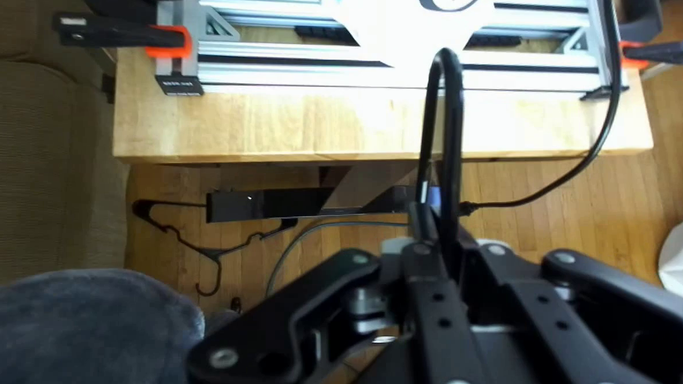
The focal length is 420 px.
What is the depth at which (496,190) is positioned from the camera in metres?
1.24

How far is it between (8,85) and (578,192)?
1.39 metres

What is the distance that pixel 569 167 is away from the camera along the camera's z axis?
4.242ft

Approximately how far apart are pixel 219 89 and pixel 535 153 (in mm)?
360

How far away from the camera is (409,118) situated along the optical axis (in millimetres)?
455

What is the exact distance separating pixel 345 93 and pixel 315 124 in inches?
1.84

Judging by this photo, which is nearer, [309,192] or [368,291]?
[368,291]

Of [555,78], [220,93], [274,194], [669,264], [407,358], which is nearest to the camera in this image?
[407,358]

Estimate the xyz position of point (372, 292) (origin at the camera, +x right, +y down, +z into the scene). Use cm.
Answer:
(0.9, 2.8, 11.8)

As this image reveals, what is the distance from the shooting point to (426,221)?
0.15 m

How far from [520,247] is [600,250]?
26.3 cm

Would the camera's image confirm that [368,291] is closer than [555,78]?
Yes

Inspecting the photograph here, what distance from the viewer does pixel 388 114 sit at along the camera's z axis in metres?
0.45

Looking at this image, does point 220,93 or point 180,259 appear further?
point 180,259

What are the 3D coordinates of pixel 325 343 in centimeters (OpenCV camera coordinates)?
(-0.4, 3.8, 10.6)

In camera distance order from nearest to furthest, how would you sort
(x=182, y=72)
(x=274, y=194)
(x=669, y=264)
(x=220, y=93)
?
(x=182, y=72), (x=220, y=93), (x=274, y=194), (x=669, y=264)

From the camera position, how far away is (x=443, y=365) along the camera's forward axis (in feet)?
0.24

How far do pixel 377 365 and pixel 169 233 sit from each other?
110.2cm

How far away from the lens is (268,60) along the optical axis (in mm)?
408

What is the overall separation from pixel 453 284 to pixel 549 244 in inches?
50.55

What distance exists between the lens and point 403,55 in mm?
423

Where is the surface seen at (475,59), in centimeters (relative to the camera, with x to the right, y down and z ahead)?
(14.2, -14.1, 44.7)

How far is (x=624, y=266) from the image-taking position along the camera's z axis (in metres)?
1.26
